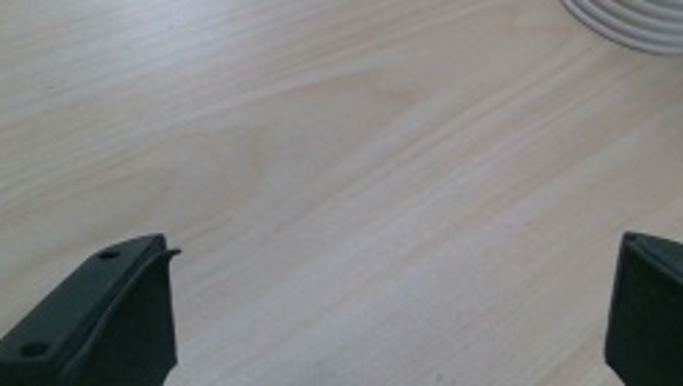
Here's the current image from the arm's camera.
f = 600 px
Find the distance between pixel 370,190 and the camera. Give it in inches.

7.2

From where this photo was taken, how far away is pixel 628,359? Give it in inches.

3.3

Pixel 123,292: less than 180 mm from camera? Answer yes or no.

Yes

